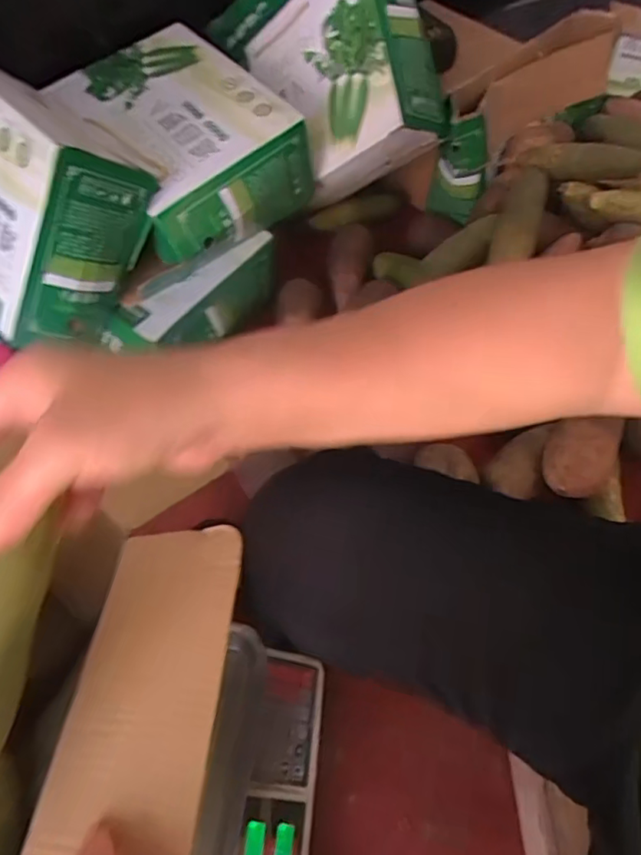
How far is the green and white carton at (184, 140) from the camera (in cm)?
84.1
